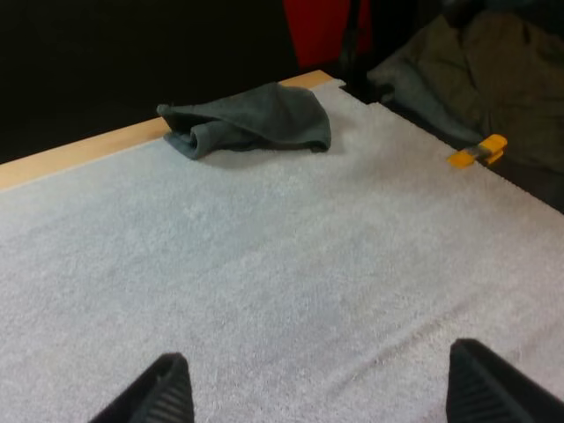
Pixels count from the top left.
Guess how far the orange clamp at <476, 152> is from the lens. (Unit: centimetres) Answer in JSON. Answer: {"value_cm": 68.7}
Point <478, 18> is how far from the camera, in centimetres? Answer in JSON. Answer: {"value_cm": 98.9}
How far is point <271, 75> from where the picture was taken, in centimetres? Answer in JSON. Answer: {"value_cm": 88.1}
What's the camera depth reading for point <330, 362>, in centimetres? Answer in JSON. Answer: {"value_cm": 43.8}
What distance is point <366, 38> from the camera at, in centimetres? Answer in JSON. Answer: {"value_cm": 100.3}
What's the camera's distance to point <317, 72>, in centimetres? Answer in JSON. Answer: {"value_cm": 83.9}
